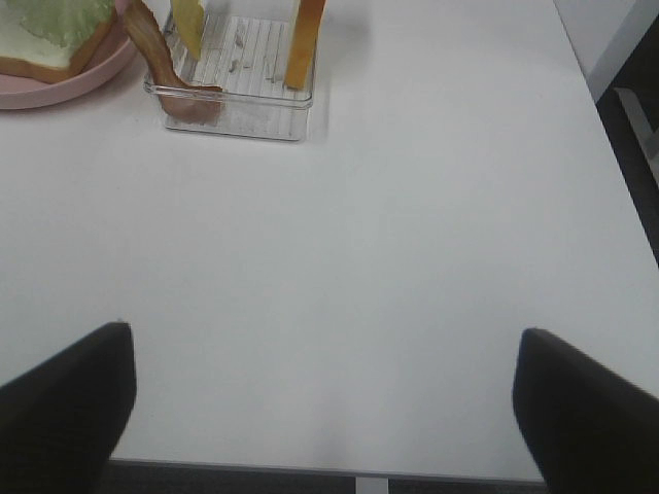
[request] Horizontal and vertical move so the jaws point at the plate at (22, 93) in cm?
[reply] left by 23.6 centimeters, up by 2.6 centimeters
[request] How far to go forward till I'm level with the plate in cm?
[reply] 32.5 centimeters
